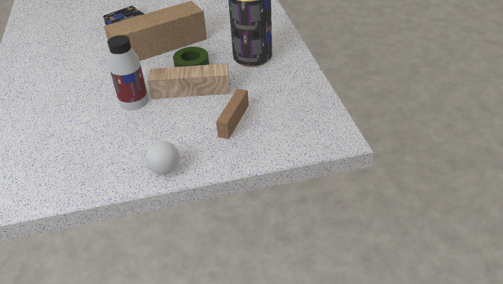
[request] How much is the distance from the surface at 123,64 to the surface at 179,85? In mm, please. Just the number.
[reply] 92
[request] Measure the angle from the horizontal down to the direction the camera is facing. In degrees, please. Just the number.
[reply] 42
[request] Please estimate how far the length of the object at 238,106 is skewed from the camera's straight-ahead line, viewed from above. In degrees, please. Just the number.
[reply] 22
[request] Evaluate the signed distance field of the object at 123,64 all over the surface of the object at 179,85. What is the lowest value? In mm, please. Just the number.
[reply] 5
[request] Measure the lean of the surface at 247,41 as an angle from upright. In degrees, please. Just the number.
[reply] 0
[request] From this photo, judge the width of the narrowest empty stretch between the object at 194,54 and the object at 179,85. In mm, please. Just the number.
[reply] 28
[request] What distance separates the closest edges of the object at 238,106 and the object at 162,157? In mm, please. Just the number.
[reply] 67
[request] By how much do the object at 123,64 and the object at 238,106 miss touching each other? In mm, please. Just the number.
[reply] 134
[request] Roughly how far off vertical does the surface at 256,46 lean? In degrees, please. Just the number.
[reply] 0
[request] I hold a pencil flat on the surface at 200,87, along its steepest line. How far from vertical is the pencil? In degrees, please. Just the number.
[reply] 0
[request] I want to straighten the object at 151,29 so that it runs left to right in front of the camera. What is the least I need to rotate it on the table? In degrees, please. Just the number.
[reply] 30
